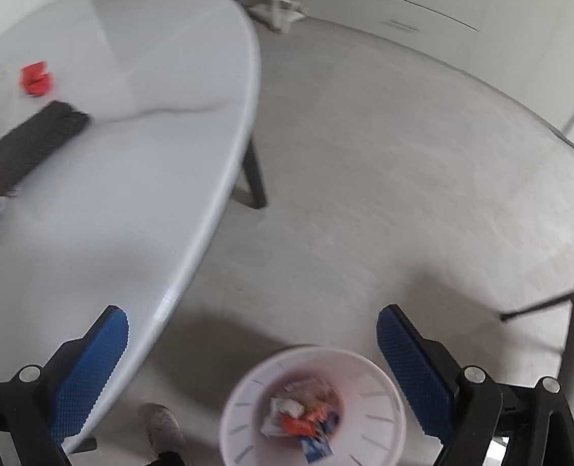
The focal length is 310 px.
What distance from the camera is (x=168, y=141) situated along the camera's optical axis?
269 millimetres

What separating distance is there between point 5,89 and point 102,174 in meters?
0.395

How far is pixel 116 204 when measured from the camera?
0.239 meters

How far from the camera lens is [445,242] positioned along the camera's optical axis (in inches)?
41.16

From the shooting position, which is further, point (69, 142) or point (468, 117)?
point (468, 117)

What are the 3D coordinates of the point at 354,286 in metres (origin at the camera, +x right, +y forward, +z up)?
(0.215, 0.974, -0.171)

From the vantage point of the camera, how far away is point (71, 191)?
245mm

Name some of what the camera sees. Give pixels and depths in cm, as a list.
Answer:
- white bin (312,431): 50.9 cm

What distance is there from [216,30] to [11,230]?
14.22 inches

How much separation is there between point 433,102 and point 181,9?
1356 mm

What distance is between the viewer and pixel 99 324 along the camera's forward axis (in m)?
0.088

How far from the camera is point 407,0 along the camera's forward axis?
1.249 m

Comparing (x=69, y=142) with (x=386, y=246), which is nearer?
(x=69, y=142)

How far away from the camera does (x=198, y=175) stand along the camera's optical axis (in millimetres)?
252

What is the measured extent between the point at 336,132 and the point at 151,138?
1084 millimetres

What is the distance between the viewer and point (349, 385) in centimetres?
50.6

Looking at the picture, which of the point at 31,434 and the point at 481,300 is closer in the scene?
the point at 31,434

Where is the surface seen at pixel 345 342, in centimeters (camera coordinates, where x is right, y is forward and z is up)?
(18.0, 89.8, -32.8)
